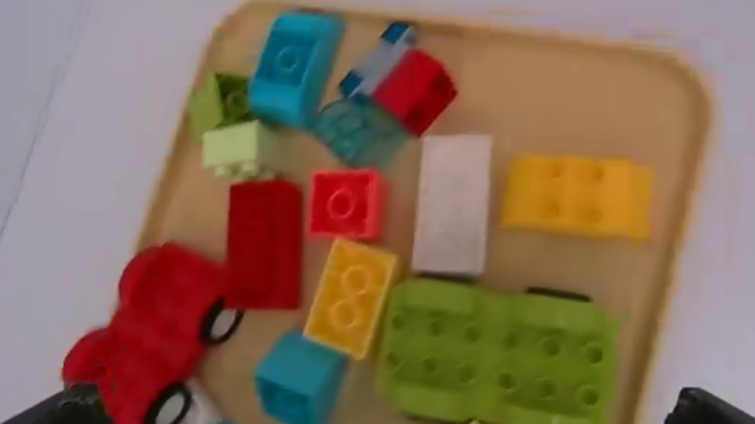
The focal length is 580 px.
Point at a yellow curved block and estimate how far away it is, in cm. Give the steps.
Location: (569, 195)
Endpoints: (506, 191), (649, 200)
Apparent size = sqrt((649 - 506)**2 + (200 - 191)**2) = 143 px
True size ~ 5.9 cm
Distance from the camera = focal length * true size / apparent size = 580 * 5.9 / 143 = 23.9 cm
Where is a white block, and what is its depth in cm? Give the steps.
Location: (451, 232)
Endpoints: (417, 201), (488, 206)
Apparent size = sqrt((488 - 417)**2 + (206 - 201)**2) = 71 px
True size ~ 3.3 cm
Distance from the camera = focal length * true size / apparent size = 580 * 3.3 / 71 = 27.0 cm
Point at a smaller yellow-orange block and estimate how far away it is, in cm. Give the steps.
Location: (359, 271)
Endpoints: (334, 348), (366, 245)
Apparent size = sqrt((366 - 334)**2 + (348 - 245)**2) = 108 px
True size ~ 4.9 cm
Distance from the camera = focal length * true size / apparent size = 580 * 4.9 / 108 = 26.3 cm
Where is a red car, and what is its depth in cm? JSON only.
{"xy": [172, 313], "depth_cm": 28.6}
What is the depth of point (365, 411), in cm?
27.2
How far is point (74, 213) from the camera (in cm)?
36.1
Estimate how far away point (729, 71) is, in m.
0.252
